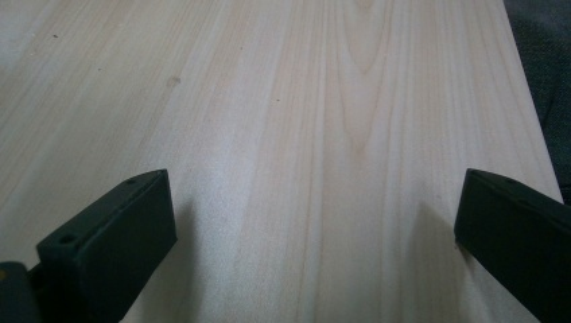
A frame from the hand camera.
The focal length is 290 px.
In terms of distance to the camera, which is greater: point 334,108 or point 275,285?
point 334,108
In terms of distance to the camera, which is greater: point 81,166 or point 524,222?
point 81,166
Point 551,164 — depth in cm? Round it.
11
